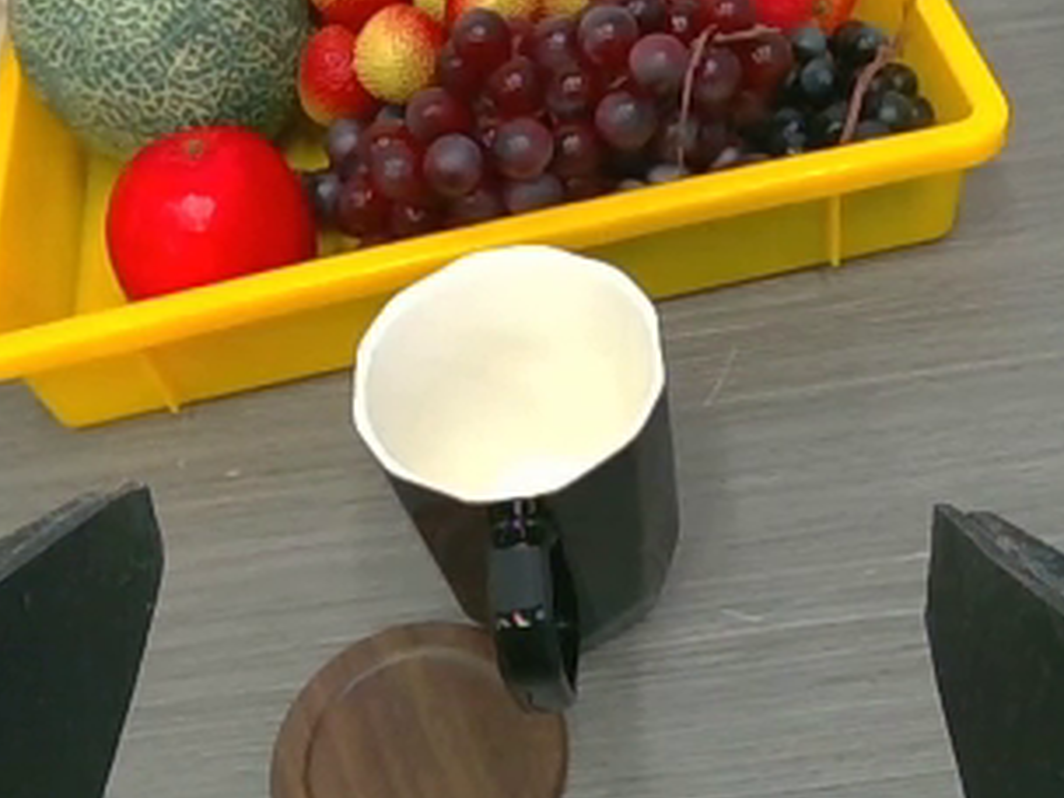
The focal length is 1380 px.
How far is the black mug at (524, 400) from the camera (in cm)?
40.4
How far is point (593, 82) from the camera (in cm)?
46.2
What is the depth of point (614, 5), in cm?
45.9
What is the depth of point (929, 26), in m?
0.491
